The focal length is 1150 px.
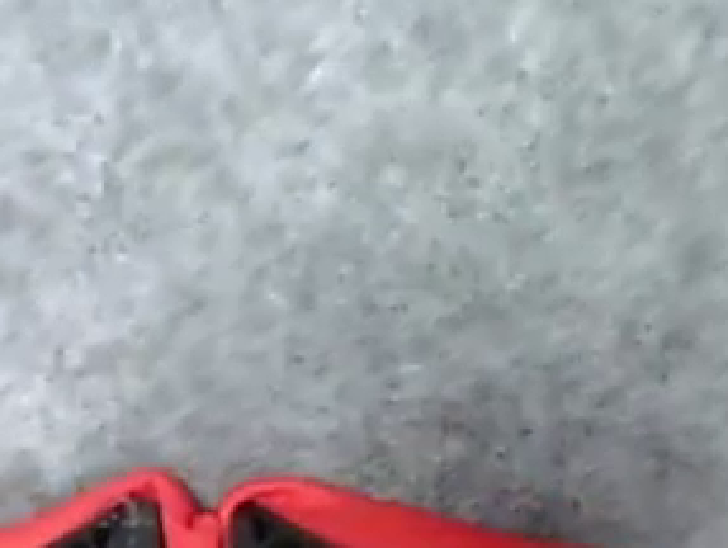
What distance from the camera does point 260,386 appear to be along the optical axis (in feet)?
0.380

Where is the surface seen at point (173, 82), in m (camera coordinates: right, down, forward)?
(-0.018, -0.018, 0.108)

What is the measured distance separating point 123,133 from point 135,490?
0.118ft

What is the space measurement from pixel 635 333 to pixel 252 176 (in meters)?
0.043

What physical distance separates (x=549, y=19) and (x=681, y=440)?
0.046 m

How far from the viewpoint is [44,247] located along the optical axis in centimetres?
10.8

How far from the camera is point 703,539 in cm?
13.0

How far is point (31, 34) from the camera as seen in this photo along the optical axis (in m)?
0.104

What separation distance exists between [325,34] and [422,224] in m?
0.021

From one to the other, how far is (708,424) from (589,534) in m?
0.017

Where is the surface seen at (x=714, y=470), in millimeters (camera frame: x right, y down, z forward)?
(37, 21, 128)

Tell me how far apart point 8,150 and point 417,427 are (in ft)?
0.163

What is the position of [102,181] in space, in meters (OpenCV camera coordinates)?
(-0.025, -0.009, 0.108)

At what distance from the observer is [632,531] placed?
128 mm

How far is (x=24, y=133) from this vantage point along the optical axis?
0.347 ft

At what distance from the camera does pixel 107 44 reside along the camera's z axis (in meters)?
0.106

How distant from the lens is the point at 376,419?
0.391ft

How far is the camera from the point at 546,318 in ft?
0.395
